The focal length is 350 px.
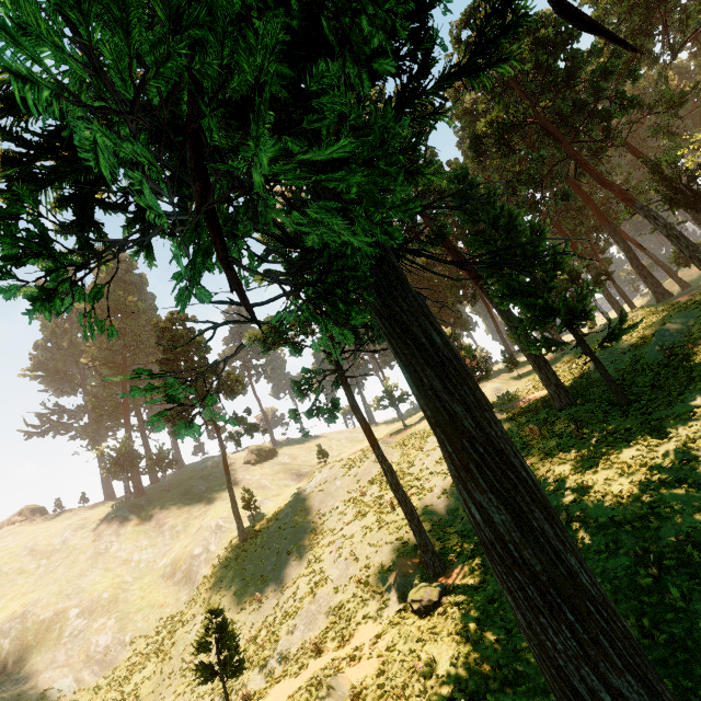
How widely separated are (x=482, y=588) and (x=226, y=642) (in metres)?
9.57

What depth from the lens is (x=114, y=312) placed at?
64.9 m

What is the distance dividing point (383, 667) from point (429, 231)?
22118mm

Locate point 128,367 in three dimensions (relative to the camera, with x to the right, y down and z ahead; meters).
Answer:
(-42.56, 3.26, 67.25)

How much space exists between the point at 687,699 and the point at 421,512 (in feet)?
46.5

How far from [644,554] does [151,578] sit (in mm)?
40632

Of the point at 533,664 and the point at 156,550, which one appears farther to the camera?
the point at 156,550

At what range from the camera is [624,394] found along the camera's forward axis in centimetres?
1711

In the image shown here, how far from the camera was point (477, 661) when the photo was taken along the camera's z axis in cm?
1043

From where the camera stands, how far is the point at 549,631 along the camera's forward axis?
20.8ft

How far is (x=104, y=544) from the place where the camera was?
4116cm

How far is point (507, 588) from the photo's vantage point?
684 centimetres

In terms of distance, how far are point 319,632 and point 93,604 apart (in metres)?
27.2

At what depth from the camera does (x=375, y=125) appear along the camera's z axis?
10.1 feet

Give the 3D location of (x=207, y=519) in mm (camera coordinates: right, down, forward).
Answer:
(-16172, 19147, 39656)

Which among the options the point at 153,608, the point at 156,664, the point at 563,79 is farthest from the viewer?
the point at 153,608

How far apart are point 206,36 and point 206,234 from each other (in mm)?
2146

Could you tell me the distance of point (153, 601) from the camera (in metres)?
30.9

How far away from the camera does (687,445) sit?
1260 centimetres

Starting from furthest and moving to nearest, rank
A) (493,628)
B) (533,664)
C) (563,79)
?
(563,79) > (493,628) > (533,664)

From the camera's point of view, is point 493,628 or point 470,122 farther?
point 470,122

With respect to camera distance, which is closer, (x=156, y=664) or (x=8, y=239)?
(x=8, y=239)

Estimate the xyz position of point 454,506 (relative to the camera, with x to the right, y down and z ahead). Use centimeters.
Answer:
(591, 891, 2002)
